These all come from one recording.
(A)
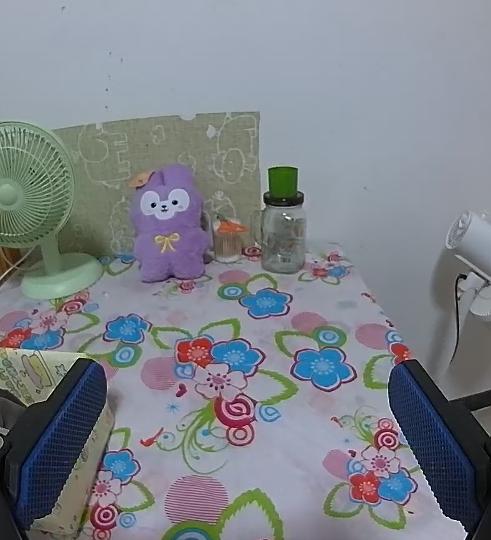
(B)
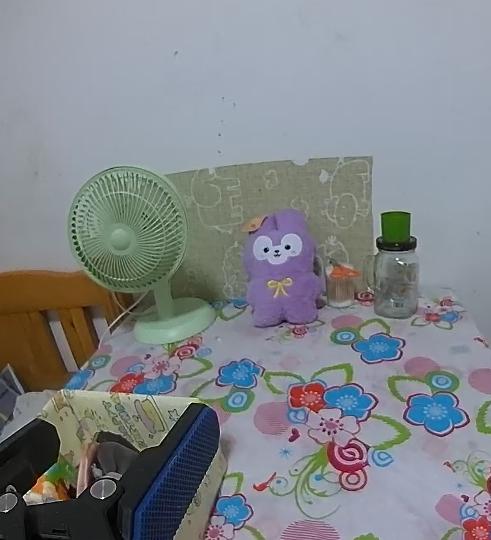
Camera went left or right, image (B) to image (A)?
Right
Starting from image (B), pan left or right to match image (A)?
Right
